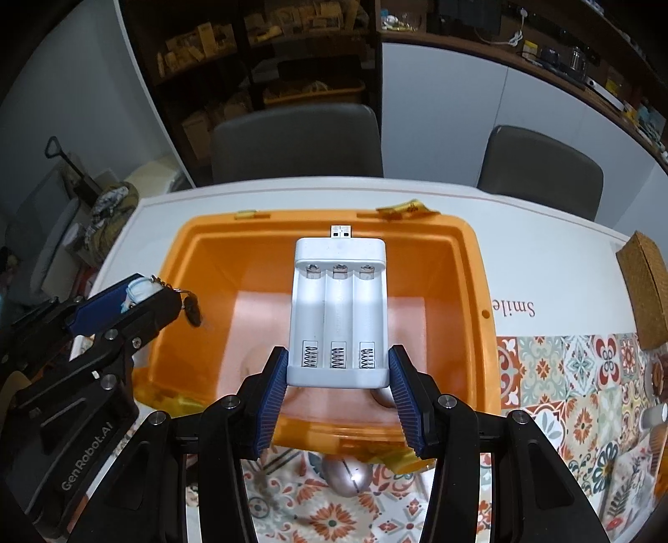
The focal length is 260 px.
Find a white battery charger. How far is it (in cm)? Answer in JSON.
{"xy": [339, 283], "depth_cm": 13.1}
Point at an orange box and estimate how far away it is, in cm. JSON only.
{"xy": [237, 262], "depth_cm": 28.2}
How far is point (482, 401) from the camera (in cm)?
14.3
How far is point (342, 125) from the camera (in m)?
0.441
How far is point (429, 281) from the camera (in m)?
0.283
